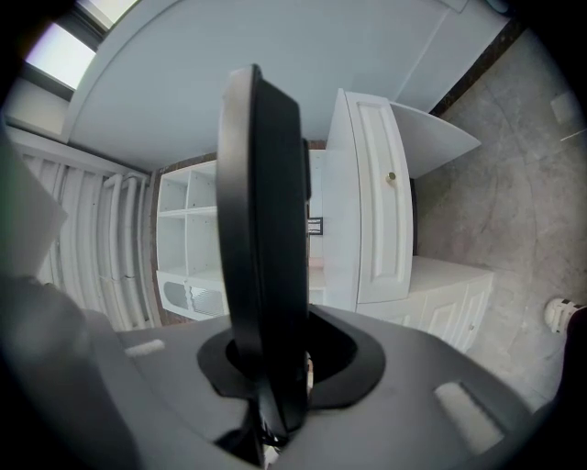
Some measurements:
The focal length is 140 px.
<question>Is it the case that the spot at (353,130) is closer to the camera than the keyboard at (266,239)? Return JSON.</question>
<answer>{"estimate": false}</answer>
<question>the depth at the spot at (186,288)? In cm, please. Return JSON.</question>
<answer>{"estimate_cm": 70.1}</answer>
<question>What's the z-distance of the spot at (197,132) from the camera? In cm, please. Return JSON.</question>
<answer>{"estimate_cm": 72.4}</answer>
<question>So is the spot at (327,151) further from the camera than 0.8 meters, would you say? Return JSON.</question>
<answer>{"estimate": false}</answer>
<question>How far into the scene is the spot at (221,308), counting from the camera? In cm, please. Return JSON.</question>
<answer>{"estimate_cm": 68.7}</answer>
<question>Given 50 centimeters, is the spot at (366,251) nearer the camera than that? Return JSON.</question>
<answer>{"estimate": true}</answer>
